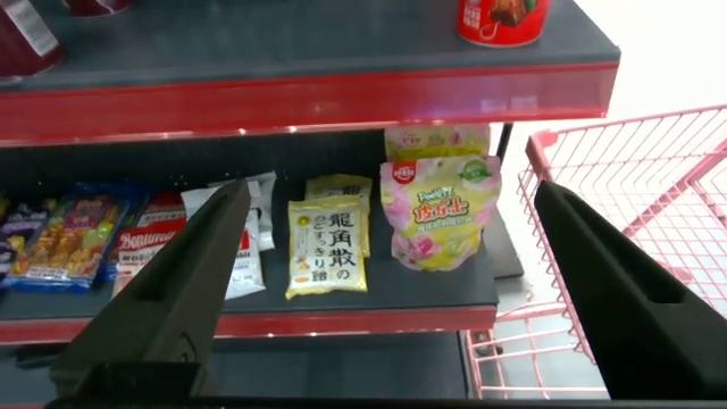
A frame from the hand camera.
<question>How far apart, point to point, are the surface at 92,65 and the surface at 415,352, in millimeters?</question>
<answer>About 862 millimeters</answer>
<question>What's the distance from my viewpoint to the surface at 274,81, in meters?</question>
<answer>About 0.274 meters</answer>
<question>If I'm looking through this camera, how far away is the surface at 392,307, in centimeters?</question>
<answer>About 58.9 centimeters</answer>
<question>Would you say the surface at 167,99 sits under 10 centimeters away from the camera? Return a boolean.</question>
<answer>False</answer>
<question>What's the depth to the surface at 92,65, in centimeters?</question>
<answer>About 29.5 centimeters</answer>
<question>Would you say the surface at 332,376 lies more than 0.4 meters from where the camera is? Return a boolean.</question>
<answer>True</answer>
